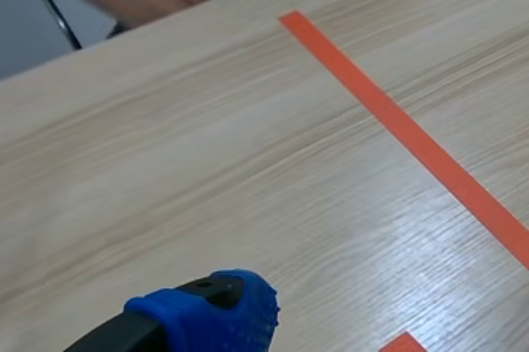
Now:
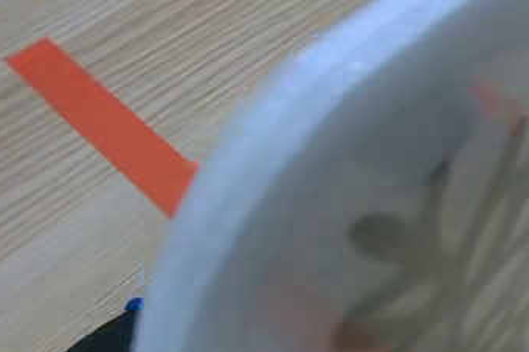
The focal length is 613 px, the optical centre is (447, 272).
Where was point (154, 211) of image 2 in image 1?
[332, 76]
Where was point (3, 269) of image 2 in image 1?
[261, 89]
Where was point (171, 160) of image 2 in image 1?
[342, 57]
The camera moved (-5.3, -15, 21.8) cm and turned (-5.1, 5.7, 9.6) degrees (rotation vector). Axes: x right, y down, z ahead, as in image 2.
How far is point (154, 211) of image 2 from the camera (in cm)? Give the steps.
In image 1: (332, 76)
Lens distortion: small
With the camera's turn undone = (332, 76) rotated by (5.1, -5.7, -9.6) degrees = (225, 37)
Parallax in y = 37 − 211 = -174 px
Pixels from centre = 37 − 272 = -235 px
Depth = (focal length × move down − pixels from centre × move ahead) / parallax = (613 × (-15) − (-235) × 21.8) / (-174) = (-9195 − (-5123)) / (-174) = -4072 / (-174) = 23.4 cm
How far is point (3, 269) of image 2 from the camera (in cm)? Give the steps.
In image 1: (261, 89)
Lens distortion: too large to triangulate
Estimated depth ≈ 21.8 cm
